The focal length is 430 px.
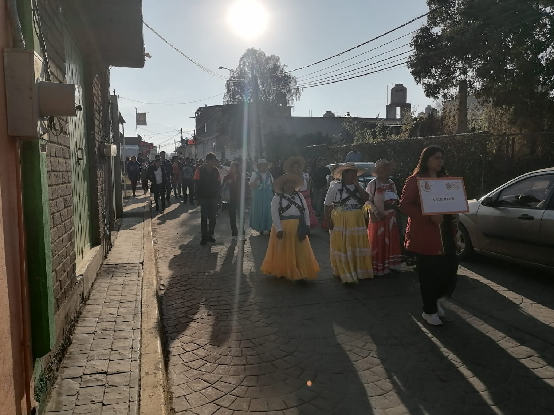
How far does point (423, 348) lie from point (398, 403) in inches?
38.0

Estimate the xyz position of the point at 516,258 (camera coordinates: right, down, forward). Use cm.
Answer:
(334, 71, 595)

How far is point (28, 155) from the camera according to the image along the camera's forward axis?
9.04 feet

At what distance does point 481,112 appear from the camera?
70.7 ft

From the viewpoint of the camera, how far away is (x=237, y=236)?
10.0 meters

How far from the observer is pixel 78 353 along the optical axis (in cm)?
372

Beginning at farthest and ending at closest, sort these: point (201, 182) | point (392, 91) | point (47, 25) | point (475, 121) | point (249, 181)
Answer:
point (392, 91) → point (475, 121) → point (249, 181) → point (201, 182) → point (47, 25)

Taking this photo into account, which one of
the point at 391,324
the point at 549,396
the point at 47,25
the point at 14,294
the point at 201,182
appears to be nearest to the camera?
the point at 14,294

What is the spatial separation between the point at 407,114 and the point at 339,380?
21767 millimetres

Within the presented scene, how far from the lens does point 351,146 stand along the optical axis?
62.3 ft

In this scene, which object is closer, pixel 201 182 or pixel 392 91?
pixel 201 182

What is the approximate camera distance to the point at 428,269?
14.8 ft

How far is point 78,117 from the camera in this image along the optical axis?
5.92 metres

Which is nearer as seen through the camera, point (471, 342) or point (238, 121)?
point (471, 342)

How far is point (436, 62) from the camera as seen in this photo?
15525mm

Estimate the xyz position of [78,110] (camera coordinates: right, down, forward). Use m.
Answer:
(-1.41, -0.69, 3.03)

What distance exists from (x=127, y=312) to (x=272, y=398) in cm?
221

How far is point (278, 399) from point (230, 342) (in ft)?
3.68

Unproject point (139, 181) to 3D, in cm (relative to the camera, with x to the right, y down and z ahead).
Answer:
(-1037, -199, 3235)

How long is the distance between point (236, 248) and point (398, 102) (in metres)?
34.5

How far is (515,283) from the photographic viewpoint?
5.90 metres

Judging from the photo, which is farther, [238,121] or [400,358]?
[238,121]

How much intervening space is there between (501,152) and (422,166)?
751 centimetres
